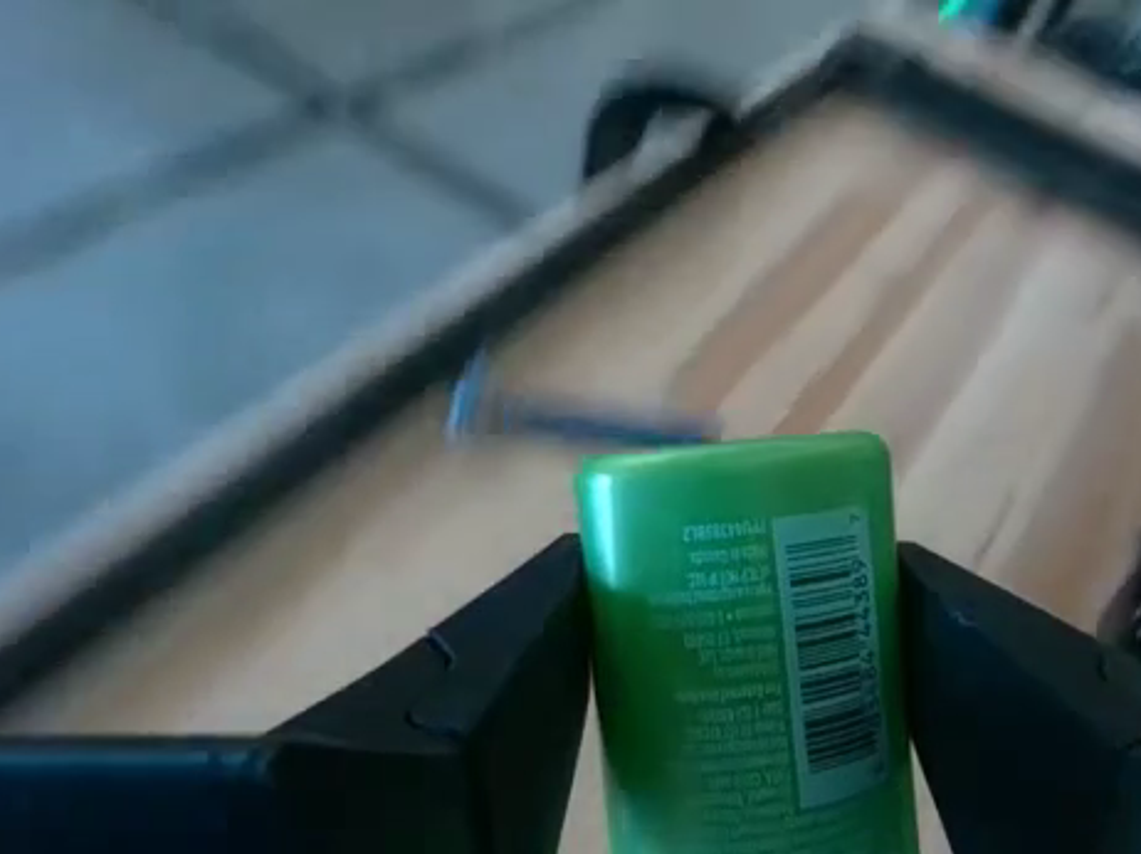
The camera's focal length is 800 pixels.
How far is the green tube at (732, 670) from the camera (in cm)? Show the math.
Physical size ≈ 3.3 cm
Edge pixels: (596, 681), (896, 658)
Apparent size = √((896 − 596)² + (681 − 658)²) = 301 px
Distance from the camera = focal length × physical size / apparent size = 800 × 3.3 / 301 = 8.8 cm
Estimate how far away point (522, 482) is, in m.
0.328
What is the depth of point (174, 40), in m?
1.975
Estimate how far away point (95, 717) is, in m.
0.249
